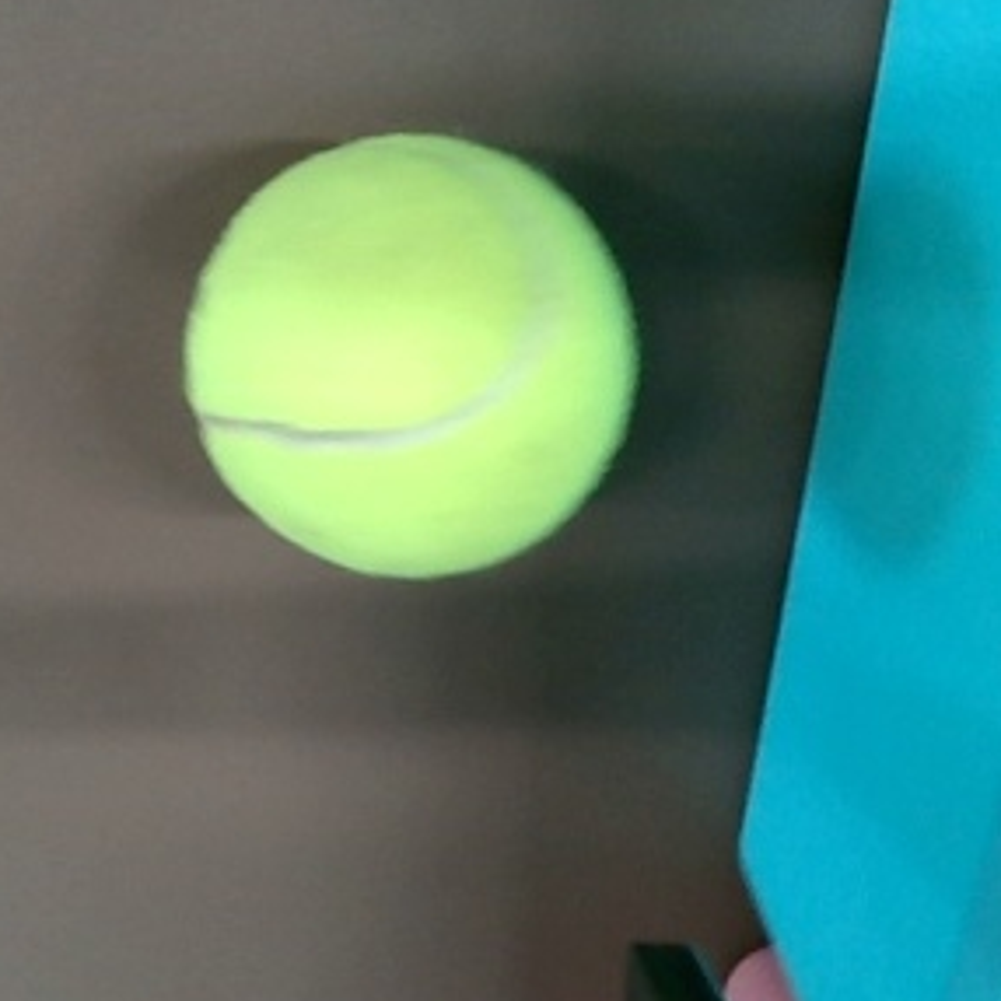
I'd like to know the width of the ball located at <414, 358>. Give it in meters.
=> 0.065
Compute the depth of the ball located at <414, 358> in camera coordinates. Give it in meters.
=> 0.181
